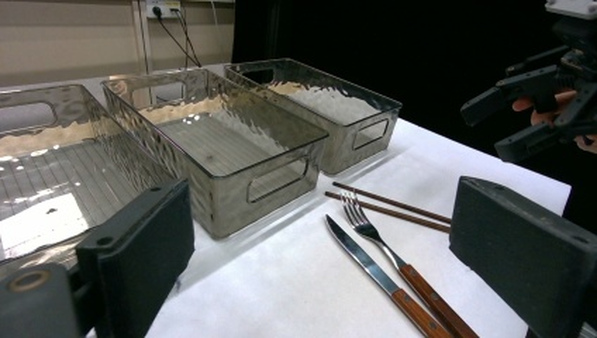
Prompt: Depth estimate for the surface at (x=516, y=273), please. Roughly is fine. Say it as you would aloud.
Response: Eight centimetres

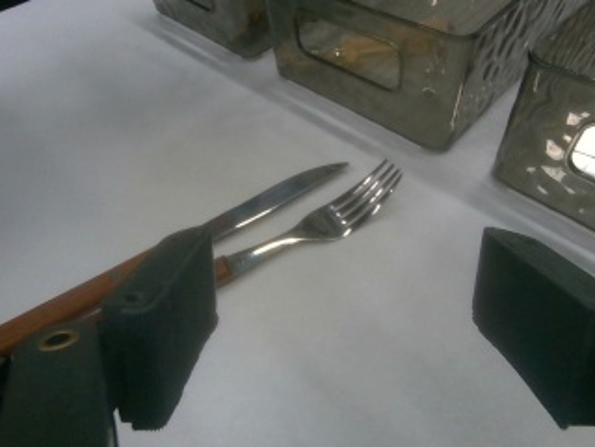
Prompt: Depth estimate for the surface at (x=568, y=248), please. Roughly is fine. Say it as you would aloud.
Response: Twenty centimetres

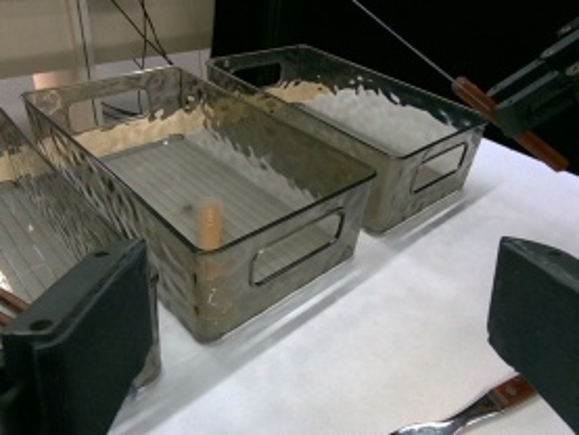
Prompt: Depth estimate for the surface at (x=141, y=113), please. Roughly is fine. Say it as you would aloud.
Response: Forty-six centimetres

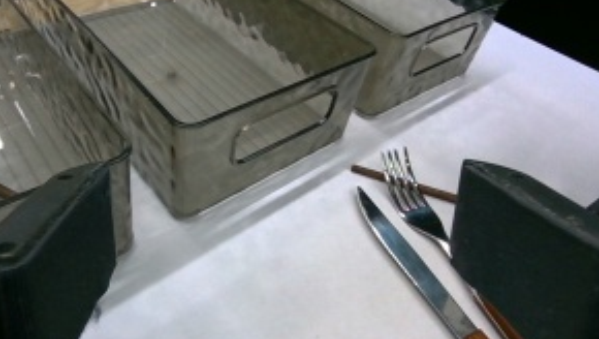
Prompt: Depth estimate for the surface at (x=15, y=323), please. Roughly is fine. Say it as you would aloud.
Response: Six centimetres

